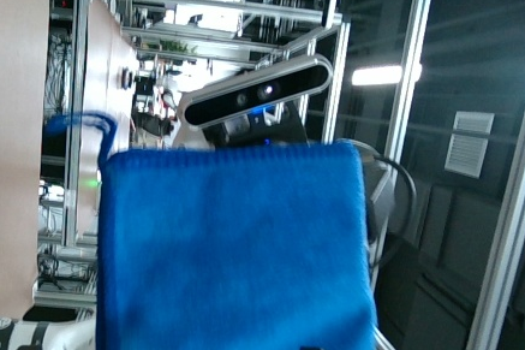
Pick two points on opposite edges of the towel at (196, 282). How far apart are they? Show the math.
True size ~ 12.3 cm
Edge pixels: (97, 300), (367, 253)
Size in pixels = sqrt((367 - 97)**2 + (300 - 253)**2) = 274 px
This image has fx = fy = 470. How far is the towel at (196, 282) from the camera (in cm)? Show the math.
Distance = focal length * true size / size in pixels = 470 * 12.3 / 274 = 21.1 cm
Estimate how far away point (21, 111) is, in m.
1.278
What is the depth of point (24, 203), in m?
1.395
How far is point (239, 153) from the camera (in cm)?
20.4
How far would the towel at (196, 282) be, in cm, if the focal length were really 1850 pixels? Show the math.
Distance = focal length * true size / size in pixels = 1850 * 12.3 / 274 = 83.0 cm
